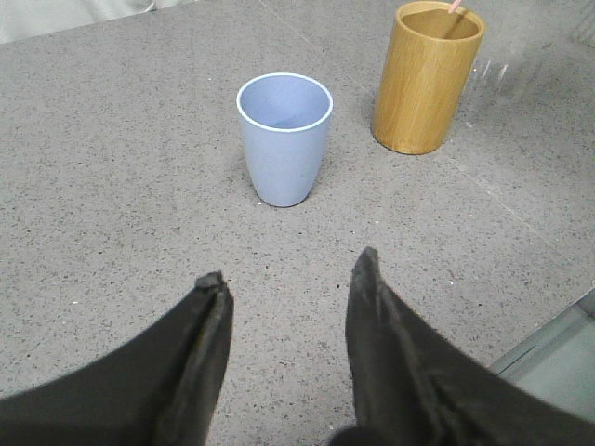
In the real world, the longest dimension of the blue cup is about 11.9 cm.
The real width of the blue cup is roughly 7.2 cm.
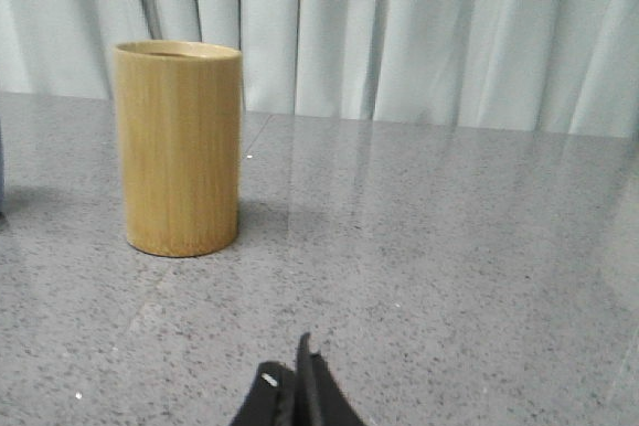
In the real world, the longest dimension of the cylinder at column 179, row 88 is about 15.0 cm.
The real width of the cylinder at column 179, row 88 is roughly 7.7 cm.
